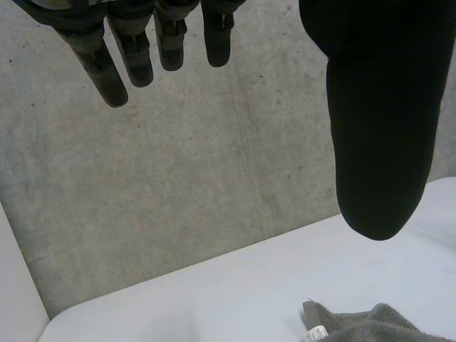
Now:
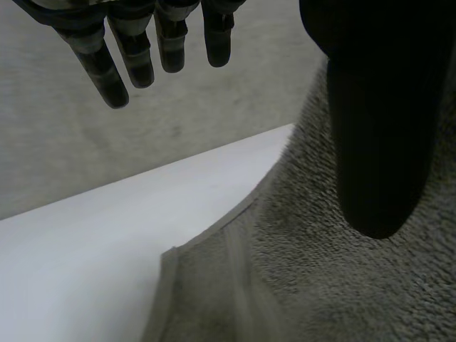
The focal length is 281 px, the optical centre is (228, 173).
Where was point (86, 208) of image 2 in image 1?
[268, 260]
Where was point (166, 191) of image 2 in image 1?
[330, 256]
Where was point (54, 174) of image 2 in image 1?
[242, 228]
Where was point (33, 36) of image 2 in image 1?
[237, 135]
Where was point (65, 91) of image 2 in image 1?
[253, 169]
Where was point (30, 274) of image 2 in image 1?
[254, 315]
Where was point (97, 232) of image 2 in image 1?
[287, 288]
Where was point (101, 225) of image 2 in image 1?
[287, 282]
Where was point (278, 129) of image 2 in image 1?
[428, 186]
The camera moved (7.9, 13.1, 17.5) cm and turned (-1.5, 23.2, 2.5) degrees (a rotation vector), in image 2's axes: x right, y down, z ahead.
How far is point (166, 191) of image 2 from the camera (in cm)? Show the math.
Match in image 1: (330, 256)
Lens distortion: small
With the camera's turn undone = (330, 256) rotated by (1.5, -23.2, -2.5) degrees = (215, 241)
Parallax in y = 241 - 191 = 50 px
Pixels from centre = 241 - 173 = 68 px
Depth = (focal length × move down - pixels from centre × move ahead) / parallax = (281 × 13.1 - 68 × 17.5) / 50 = (3681.1 - 1190) / 50 = 2491.1 / 50 = 49.8 cm
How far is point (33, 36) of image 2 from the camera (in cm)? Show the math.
Match in image 1: (237, 135)
Lens distortion: small
With the camera's turn undone = (237, 135) rotated by (1.5, -23.2, -2.5) degrees = (116, 127)
Parallax in y = 127 - 36 = 91 px
Pixels from centre = 127 - 173 = -46 px
Depth = (focal length × move down - pixels from centre × move ahead) / parallax = (281 × 13.1 - (-46) × 17.5) / 91 = (3681.1 - (-805)) / 91 = 4486.1 / 91 = 49.3 cm
